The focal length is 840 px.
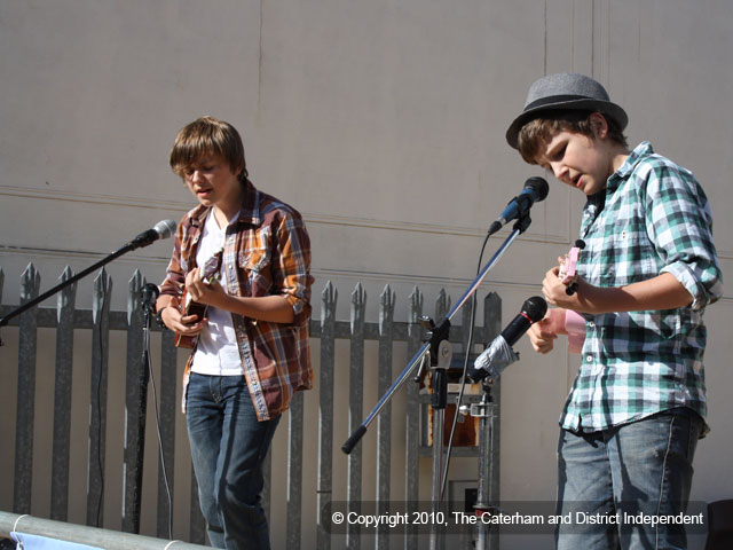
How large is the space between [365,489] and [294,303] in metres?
2.69

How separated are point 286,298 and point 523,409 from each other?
337 centimetres

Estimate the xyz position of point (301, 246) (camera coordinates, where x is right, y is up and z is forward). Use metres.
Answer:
(-0.21, 0.09, 2.75)

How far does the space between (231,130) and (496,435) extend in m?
3.14

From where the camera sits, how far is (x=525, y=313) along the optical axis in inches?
83.7

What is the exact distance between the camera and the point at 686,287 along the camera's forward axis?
1.80 metres

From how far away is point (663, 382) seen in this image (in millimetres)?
1887

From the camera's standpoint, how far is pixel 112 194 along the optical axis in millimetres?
4594

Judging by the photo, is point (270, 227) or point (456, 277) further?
point (456, 277)

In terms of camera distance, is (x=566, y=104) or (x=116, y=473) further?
(x=116, y=473)

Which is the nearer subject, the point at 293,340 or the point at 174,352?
the point at 293,340

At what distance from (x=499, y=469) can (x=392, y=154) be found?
216 cm

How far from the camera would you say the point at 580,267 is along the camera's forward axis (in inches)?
83.5

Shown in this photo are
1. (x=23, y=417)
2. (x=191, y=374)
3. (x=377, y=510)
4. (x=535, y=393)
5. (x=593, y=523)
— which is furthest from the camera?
(x=535, y=393)

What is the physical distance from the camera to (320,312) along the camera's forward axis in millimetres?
4996

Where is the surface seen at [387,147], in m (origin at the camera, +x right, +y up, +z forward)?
(0.14, 0.83, 5.41)

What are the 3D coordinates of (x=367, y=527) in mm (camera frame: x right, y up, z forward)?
(3, -1466, 4848)

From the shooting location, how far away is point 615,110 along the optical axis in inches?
81.5

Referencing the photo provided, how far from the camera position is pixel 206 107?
488cm

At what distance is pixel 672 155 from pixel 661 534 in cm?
507

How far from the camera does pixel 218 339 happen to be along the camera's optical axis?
8.79 ft

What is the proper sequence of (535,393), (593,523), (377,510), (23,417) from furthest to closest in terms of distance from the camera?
(535,393)
(377,510)
(23,417)
(593,523)

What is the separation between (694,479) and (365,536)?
2.70 meters
